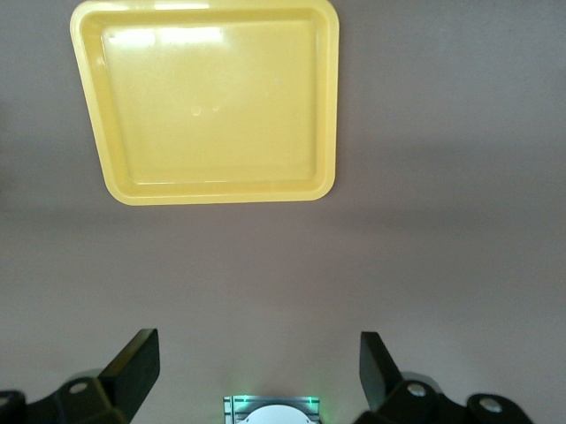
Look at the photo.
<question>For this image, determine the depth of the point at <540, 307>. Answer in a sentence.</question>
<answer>The camera is 61.4 centimetres from the point at <540, 307>.</answer>
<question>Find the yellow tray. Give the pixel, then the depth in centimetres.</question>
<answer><92, 105>, 45.3 centimetres</answer>
